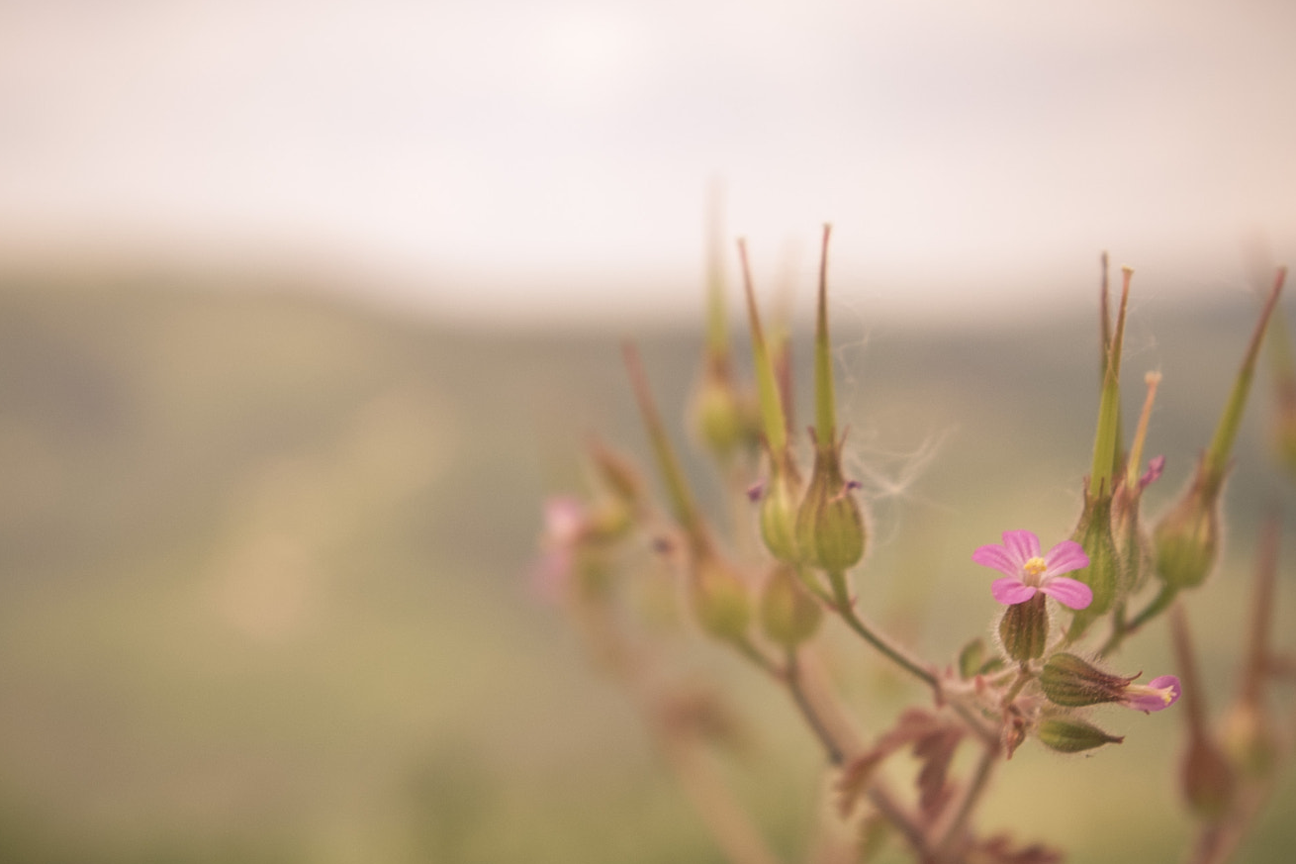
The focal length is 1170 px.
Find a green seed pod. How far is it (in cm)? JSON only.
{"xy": [831, 516], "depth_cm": 8.8}
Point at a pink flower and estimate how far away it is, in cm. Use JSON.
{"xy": [1036, 571], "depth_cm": 8.6}
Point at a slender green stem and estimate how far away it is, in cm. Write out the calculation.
Pixel: (879, 639)
Opposite edges: (812, 587), (942, 695)
Size in pixels = √((942 - 812)² + (695 - 587)²) = 169 px
Physical size ≈ 1.3 cm
Distance = focal length × physical size / size in pixels = 1170 × 1.3 / 169 = 9.0 cm
